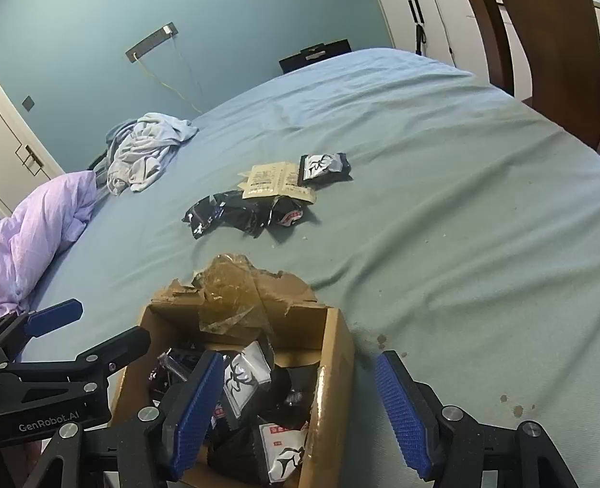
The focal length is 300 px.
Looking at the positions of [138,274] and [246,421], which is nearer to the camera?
[246,421]

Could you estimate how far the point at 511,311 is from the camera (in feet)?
0.574

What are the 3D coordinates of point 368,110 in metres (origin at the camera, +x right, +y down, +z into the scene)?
(0.118, -0.237, 0.480)

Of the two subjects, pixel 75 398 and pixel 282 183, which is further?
pixel 282 183

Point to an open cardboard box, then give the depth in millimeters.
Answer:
(333, 386), 158 millimeters

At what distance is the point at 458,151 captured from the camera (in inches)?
12.52

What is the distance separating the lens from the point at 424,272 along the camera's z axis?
23.1 centimetres

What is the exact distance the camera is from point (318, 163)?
389 millimetres

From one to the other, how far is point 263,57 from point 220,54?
0.263 meters

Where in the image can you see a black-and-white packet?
(323, 165)

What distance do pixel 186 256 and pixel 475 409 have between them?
37.7cm

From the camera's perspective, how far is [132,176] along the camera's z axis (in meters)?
0.718

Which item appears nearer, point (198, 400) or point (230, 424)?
point (198, 400)

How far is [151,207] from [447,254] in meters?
0.569

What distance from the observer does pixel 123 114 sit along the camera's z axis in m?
1.642

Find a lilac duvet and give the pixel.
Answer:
(41, 228)

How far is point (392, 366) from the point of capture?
10.3cm

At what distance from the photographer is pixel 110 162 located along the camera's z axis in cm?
81.5

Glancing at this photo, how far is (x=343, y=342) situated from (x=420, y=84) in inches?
20.64

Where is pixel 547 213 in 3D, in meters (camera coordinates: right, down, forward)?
(0.232, -0.039, 0.210)
